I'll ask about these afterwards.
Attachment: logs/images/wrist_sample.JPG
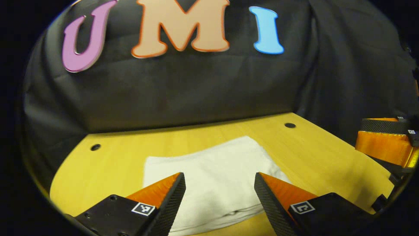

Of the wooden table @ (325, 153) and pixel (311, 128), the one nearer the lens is the wooden table @ (325, 153).
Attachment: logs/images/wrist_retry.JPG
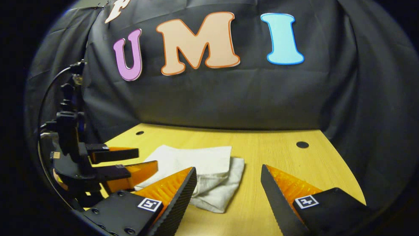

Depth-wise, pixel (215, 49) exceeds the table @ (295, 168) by seven inches.
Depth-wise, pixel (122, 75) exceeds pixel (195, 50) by five inches.
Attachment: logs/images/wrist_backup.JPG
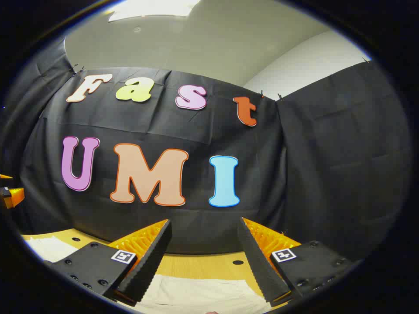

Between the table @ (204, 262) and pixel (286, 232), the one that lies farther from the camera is pixel (286, 232).
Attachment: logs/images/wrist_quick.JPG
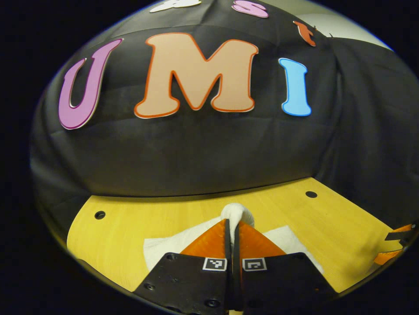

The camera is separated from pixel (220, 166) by sixteen inches.
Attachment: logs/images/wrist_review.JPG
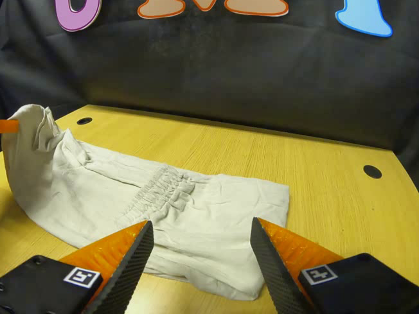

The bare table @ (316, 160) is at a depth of eighteen inches.
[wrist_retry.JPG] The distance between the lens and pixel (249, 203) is eleven inches.
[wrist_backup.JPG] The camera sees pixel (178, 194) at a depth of twenty-four inches.
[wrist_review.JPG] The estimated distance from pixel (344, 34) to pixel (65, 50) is thirty-four inches.
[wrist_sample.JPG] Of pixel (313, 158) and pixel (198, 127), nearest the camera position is pixel (313, 158).
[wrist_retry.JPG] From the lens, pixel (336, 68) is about fourteen inches away.
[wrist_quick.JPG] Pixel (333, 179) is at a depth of twenty-two inches.
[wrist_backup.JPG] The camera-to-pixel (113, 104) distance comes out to twenty-three inches.
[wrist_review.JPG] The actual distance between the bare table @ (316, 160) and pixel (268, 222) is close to fifteen inches.
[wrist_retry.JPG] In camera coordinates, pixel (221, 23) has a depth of eighteen inches.
